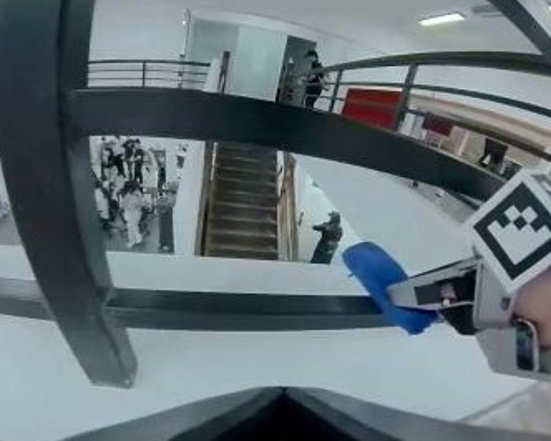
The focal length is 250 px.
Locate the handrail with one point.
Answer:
(226, 312)

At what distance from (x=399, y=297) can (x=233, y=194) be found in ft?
14.607

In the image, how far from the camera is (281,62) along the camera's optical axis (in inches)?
265.38

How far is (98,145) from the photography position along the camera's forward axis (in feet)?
25.545

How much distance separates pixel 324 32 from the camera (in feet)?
16.479

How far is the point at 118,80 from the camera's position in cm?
493.6

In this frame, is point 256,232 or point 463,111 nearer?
point 463,111

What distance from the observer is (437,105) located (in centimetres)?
155.4

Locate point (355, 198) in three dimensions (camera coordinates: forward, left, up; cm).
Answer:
(204.2, -66.7, 19.6)

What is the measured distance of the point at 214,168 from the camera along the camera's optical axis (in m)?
4.741

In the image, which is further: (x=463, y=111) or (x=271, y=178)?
(x=271, y=178)

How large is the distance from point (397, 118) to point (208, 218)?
3.322 meters

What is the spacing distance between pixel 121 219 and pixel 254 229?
321.0cm

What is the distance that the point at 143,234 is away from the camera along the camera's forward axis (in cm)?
512.8

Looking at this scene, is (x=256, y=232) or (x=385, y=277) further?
(x=256, y=232)

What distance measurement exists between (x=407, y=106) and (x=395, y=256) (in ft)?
3.568

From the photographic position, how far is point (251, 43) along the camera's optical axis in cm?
641.0

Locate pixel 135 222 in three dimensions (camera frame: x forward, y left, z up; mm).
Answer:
(4894, 2934, 14)
